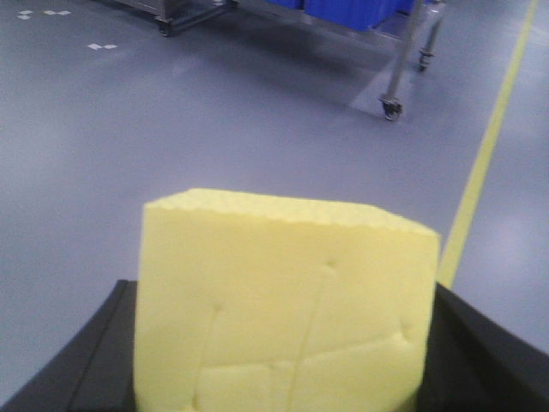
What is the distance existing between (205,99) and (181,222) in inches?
76.36

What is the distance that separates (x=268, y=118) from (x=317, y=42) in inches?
35.51

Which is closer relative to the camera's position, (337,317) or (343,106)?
(337,317)

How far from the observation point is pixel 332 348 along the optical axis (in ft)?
0.290

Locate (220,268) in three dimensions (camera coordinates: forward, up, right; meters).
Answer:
(0.085, -0.016, -0.011)

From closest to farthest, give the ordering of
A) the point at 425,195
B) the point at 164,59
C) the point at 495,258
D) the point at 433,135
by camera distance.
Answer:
the point at 495,258, the point at 425,195, the point at 433,135, the point at 164,59

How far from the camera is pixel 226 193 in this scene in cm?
9.7

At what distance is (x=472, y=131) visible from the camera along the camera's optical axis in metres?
1.980

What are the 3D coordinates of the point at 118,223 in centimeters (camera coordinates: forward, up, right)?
(135.7, -10.5, -49.7)

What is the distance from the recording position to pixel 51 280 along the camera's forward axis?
3.886 ft

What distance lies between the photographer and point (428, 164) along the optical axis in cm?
176.6

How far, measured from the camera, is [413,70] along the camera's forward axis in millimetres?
2385

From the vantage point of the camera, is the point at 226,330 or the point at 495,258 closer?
the point at 226,330

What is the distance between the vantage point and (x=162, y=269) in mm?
85

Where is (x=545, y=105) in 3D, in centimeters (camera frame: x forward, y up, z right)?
(223.9, 45.0, 142.1)

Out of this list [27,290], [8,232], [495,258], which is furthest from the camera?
[495,258]

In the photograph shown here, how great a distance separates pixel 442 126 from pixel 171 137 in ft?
4.045

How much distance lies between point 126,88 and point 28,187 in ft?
2.311

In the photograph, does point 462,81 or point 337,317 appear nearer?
point 337,317

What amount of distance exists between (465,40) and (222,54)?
63.29 inches

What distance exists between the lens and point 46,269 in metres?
1.205

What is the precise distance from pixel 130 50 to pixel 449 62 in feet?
5.921

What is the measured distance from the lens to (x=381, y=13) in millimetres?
1861
